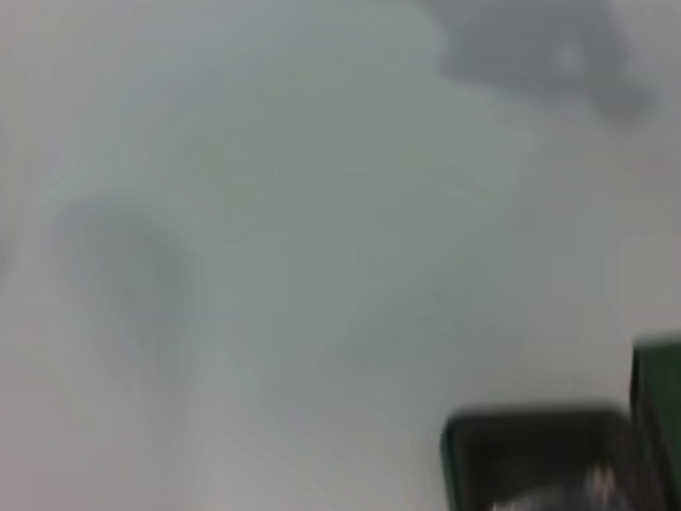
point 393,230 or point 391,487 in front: Point 391,487.
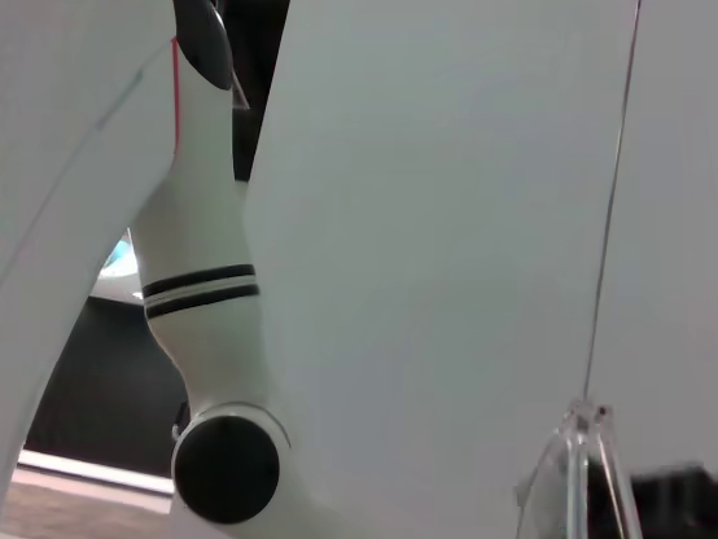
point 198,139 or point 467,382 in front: Point 198,139.
